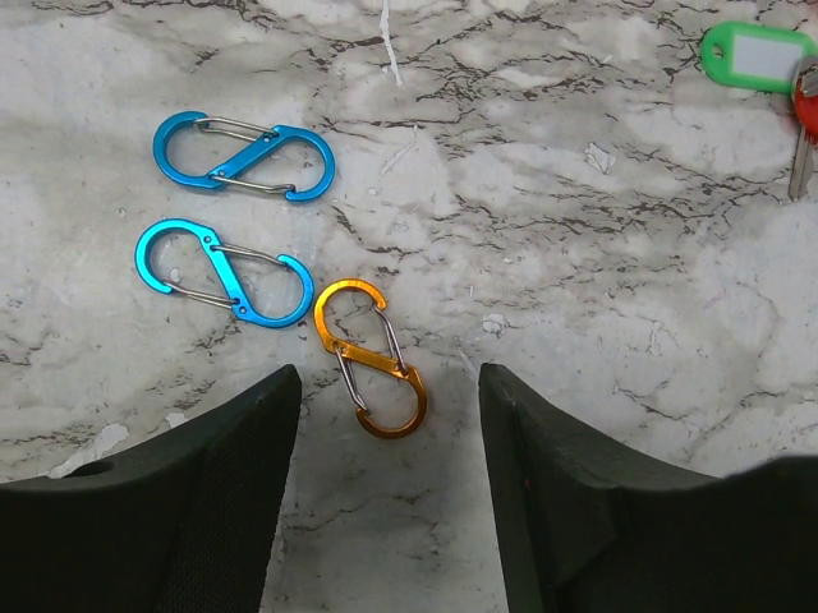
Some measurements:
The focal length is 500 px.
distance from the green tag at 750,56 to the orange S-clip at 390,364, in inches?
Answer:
Roughly 6.7 inches
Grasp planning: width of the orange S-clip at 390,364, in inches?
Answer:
Roughly 0.7 inches
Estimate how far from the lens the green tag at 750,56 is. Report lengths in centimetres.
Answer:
Roughly 18.0 centimetres
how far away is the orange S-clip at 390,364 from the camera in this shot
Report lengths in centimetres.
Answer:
Roughly 15.2 centimetres
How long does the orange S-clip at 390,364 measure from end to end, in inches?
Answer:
Roughly 2.0 inches
